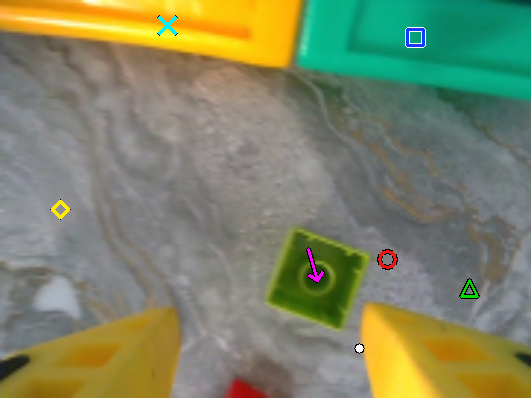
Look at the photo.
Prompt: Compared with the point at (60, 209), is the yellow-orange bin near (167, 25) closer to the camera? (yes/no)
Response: yes

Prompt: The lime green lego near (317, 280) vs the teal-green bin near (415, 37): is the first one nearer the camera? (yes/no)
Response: no

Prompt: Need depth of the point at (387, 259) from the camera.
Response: About 5.8 inches.

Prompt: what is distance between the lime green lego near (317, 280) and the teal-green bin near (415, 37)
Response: I get 3.7 inches.

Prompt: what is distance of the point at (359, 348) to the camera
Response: It's about 5.8 inches away.

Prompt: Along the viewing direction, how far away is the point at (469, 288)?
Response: 5.8 inches from the camera.

